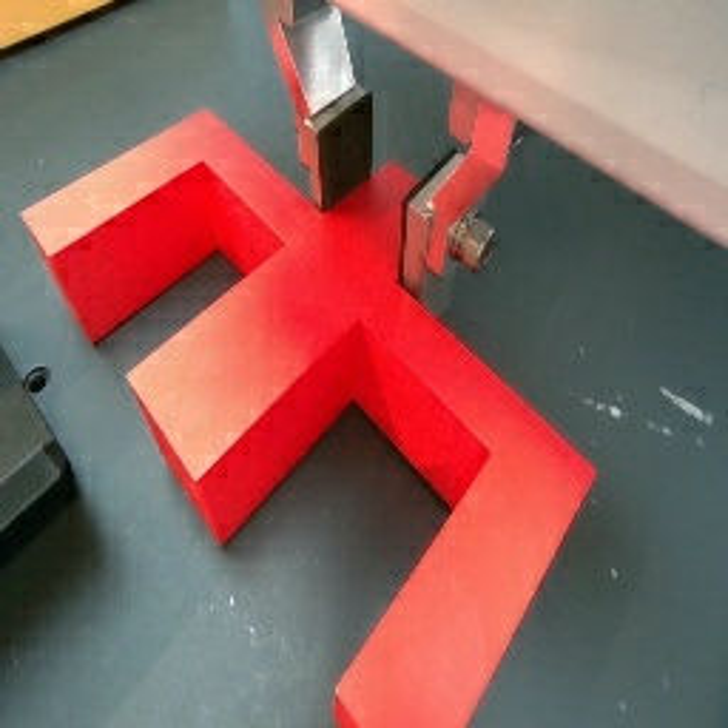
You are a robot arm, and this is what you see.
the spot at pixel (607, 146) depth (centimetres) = 6.5
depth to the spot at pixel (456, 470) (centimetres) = 12.3
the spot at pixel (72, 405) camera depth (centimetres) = 14.0
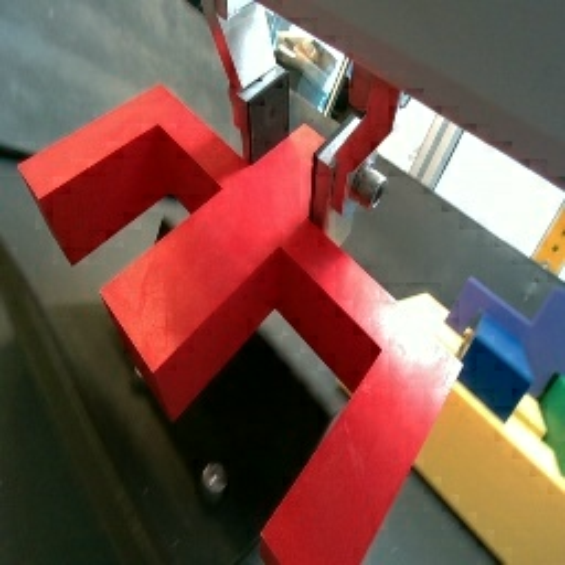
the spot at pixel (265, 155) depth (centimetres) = 14.2
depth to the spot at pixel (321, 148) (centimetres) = 11.4
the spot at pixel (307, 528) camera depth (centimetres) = 8.1
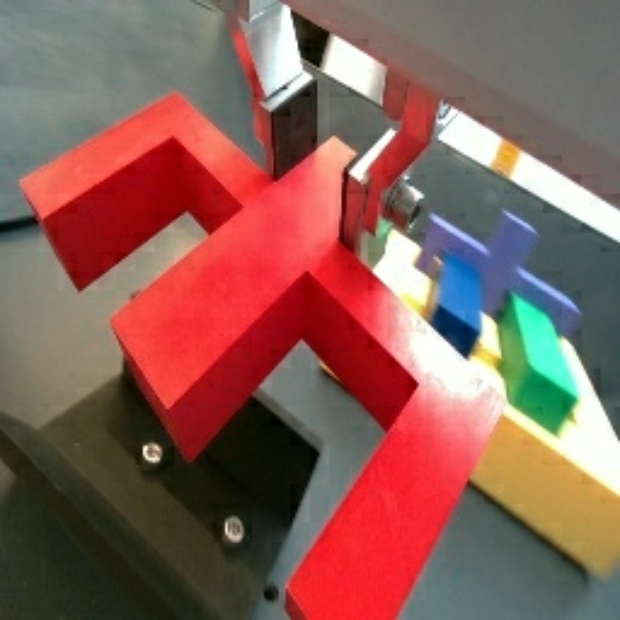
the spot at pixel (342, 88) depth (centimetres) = 55.7
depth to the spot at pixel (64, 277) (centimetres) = 27.1
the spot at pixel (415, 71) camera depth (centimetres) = 7.2
